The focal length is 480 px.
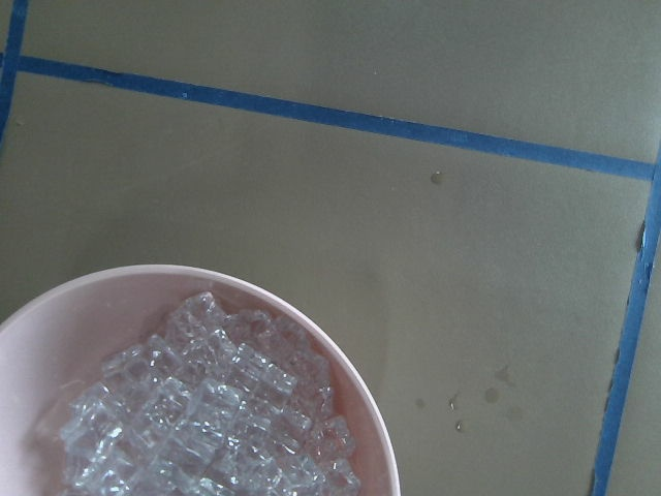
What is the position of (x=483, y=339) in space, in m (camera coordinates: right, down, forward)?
(0.091, 0.056, 0.287)

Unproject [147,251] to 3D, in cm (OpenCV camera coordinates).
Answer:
(-11.5, 0.3, 29.7)

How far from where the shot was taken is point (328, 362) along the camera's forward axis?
25.6cm

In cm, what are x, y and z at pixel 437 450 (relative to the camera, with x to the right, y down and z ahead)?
(6.4, 12.3, 29.0)

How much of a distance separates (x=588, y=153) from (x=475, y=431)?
17.9cm

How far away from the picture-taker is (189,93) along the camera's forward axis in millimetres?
293

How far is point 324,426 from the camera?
0.844 ft

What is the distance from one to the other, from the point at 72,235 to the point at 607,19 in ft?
1.146

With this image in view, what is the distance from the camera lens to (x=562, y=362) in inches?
11.23

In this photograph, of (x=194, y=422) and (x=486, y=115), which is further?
(x=486, y=115)

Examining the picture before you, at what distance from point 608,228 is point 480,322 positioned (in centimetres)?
9.4

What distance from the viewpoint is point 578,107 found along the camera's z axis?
28.2 centimetres

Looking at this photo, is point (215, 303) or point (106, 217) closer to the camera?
point (215, 303)

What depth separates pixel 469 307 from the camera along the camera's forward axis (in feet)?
0.943

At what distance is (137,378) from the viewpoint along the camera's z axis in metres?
0.255

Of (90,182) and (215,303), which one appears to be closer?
(215,303)

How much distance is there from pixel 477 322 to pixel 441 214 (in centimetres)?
6.9

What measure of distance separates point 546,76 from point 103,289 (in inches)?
10.54

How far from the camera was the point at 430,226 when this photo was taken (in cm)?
28.8

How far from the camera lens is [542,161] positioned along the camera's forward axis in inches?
11.16

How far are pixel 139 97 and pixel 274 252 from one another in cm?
12.7
